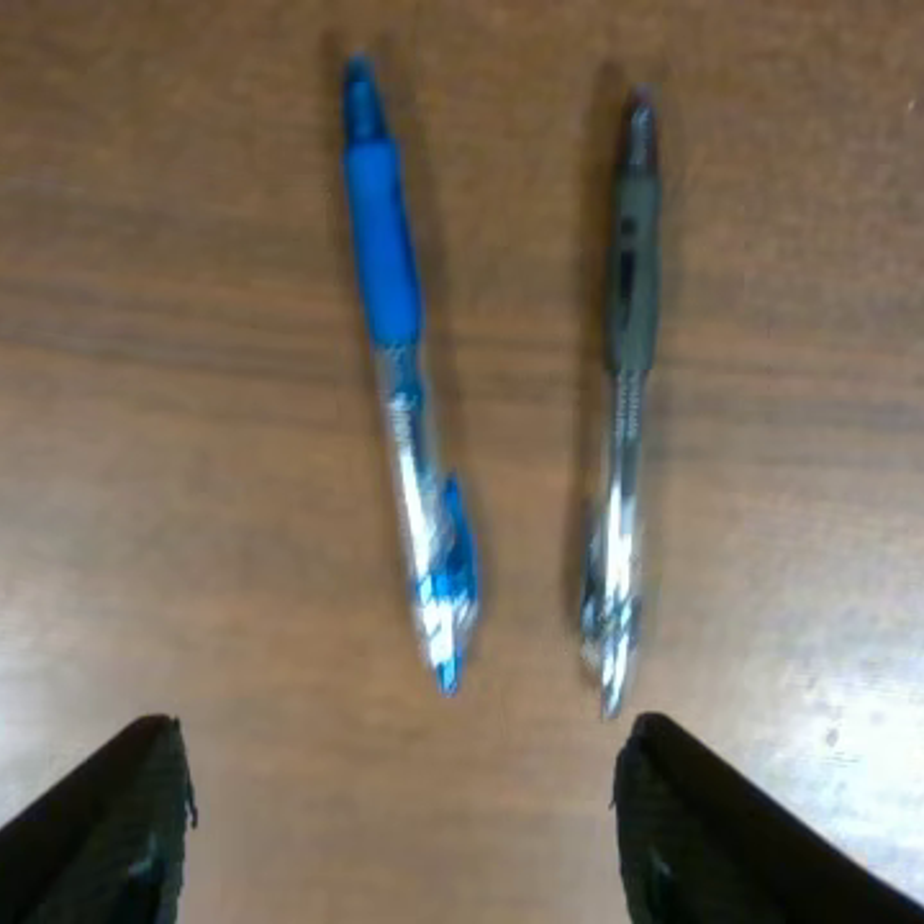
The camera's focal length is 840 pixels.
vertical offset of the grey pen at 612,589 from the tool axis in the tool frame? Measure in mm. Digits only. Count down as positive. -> 41
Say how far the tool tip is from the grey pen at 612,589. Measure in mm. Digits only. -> 111
